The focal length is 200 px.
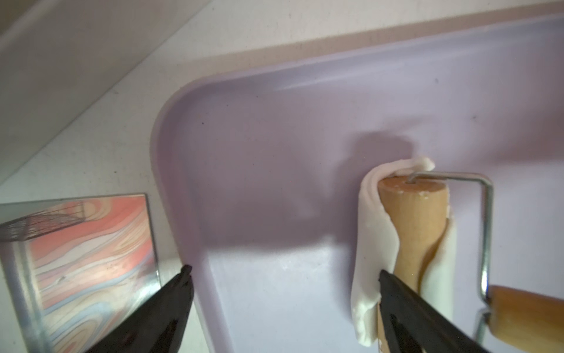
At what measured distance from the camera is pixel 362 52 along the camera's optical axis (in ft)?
0.348

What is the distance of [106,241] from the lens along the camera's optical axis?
0.105m

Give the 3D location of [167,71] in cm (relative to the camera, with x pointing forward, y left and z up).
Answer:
(9.6, 5.6, 4.6)

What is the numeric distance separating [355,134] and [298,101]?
0.123 feet

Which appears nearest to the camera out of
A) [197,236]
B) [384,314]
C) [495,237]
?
[384,314]

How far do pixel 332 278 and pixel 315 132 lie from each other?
8.8 centimetres

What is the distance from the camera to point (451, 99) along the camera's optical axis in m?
0.117

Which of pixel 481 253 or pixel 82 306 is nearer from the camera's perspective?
pixel 82 306

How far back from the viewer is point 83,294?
107 mm

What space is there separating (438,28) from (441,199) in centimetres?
8.9

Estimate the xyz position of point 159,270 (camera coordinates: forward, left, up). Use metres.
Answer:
(0.111, 0.069, -0.051)

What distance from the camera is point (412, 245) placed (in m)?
0.097

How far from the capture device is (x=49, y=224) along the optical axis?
99mm

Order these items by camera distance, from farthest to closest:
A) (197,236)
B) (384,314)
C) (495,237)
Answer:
1. (495,237)
2. (197,236)
3. (384,314)

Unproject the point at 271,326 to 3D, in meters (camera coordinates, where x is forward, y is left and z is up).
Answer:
(0.126, 0.007, -0.092)

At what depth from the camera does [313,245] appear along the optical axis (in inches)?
4.80

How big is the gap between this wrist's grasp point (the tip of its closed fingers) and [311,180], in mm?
53

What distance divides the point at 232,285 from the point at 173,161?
0.247 ft

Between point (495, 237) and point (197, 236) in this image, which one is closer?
point (197, 236)

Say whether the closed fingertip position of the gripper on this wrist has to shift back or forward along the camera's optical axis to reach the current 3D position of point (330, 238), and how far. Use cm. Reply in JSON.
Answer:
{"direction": "forward", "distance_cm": 2.7}

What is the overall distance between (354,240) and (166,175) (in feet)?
0.379

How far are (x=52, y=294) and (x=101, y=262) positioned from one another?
0.097ft

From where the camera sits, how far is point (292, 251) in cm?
12.0

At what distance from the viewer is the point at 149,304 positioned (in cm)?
7.3

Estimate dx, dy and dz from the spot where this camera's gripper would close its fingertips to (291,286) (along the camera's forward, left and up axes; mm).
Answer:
(29, -6, -16)

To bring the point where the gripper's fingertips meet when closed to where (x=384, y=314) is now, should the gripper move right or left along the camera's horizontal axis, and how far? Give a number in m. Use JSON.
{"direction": "right", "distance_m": 0.046}

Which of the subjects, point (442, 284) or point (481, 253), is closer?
point (442, 284)
